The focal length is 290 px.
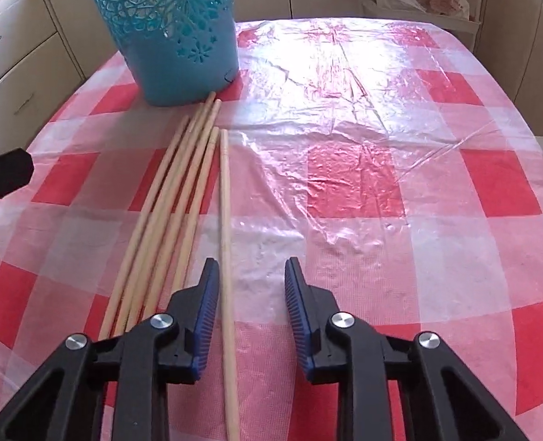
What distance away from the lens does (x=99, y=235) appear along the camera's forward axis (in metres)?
0.15

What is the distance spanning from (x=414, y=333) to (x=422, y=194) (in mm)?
79

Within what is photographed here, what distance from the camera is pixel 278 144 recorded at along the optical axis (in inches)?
7.19

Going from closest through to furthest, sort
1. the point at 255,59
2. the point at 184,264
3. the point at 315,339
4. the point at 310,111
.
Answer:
the point at 315,339, the point at 184,264, the point at 310,111, the point at 255,59

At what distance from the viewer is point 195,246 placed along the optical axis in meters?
0.15

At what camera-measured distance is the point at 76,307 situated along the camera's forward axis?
128 mm

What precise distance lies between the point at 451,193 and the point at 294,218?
9.7 centimetres

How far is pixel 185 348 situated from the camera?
7.4cm

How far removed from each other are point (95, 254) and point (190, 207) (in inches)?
2.62

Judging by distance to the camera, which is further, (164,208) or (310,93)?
(310,93)

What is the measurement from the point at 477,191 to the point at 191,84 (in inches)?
8.91

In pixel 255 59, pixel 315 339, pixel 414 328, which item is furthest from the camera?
pixel 255 59

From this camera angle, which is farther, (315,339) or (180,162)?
(180,162)

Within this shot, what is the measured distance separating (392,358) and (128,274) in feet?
0.44

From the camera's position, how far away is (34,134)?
912 mm

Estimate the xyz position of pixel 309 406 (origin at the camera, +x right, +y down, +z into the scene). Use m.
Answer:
(0.017, 0.077, 0.099)

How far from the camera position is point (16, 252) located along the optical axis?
0.15 meters

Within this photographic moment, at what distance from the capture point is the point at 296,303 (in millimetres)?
96

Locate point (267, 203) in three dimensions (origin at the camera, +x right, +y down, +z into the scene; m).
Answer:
(-0.002, -0.009, 0.158)

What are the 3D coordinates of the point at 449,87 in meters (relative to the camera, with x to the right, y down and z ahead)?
(0.164, -0.116, 0.202)

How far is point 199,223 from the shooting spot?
0.15 m

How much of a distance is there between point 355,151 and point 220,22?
0.14 m

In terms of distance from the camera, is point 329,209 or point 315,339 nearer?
point 315,339
